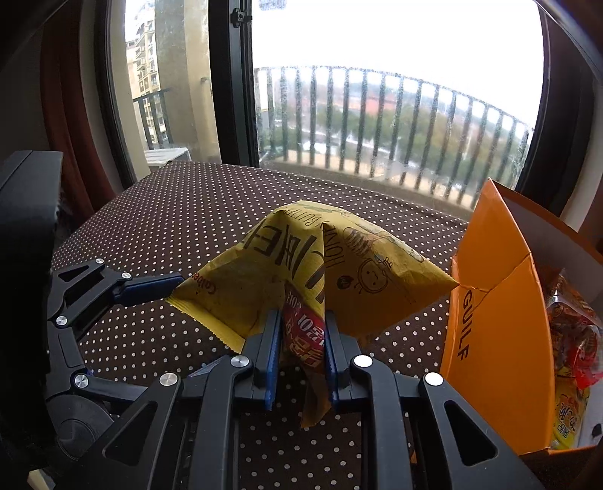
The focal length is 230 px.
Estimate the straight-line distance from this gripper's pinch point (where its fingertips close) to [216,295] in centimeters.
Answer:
5.6

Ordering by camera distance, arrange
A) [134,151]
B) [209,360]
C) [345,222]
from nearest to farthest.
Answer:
[345,222]
[209,360]
[134,151]

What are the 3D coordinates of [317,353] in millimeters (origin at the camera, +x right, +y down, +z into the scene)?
(6, 40, 93)

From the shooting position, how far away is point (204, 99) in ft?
5.634

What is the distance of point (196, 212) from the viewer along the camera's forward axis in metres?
0.328

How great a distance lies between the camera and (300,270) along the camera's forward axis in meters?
0.107

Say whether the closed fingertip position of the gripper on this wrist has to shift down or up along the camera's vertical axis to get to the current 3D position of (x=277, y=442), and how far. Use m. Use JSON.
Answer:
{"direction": "down", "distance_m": 0.096}

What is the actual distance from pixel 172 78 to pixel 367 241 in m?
2.664

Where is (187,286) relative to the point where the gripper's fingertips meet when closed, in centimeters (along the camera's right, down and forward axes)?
(-7.6, -1.9, 0.9)

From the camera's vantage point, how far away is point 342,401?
0.062m

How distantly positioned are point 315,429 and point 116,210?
0.487m

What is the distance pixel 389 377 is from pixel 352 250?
6.6 centimetres

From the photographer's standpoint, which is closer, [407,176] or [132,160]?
[407,176]

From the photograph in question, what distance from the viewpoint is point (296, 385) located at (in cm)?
16.4

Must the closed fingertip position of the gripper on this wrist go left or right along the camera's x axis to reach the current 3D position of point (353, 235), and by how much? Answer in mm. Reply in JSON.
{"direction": "right", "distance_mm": 24}

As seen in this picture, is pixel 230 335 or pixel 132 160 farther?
pixel 132 160

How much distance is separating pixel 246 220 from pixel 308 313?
0.237 metres

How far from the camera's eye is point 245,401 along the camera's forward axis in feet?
0.200

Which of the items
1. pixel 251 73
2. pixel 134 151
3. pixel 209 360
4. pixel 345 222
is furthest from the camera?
pixel 134 151

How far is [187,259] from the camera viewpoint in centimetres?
25.5

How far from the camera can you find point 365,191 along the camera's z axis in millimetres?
368

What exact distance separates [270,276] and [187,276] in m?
0.159

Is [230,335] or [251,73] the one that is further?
[251,73]

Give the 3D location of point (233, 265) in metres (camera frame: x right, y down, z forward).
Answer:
(-0.040, 0.004, 0.130)

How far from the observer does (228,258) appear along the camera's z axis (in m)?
0.131

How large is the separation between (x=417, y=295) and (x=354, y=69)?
1.569ft

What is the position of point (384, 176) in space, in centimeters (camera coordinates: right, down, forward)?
(19.2, -19.5, 49.7)
